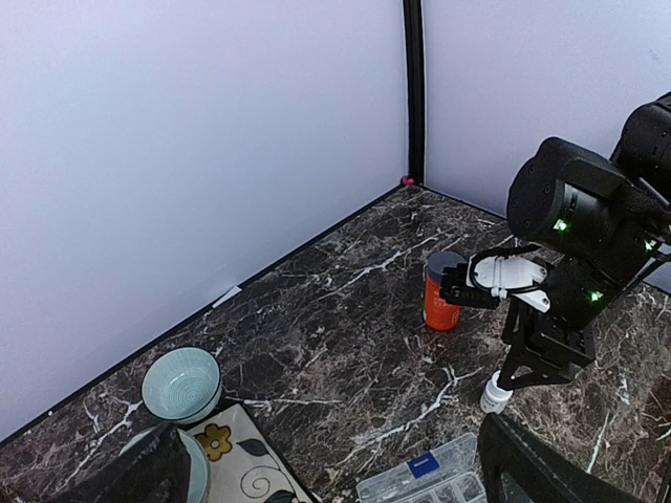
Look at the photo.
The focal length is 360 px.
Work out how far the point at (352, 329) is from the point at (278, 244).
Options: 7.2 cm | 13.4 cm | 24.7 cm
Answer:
24.7 cm
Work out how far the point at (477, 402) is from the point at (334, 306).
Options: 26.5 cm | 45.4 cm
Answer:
26.5 cm
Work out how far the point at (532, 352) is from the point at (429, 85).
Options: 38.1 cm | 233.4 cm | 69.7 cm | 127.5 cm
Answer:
69.7 cm
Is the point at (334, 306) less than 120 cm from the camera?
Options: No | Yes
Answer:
Yes
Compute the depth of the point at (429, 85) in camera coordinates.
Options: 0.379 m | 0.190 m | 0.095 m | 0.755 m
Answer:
0.755 m
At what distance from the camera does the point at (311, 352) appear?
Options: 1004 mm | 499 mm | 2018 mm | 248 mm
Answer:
499 mm
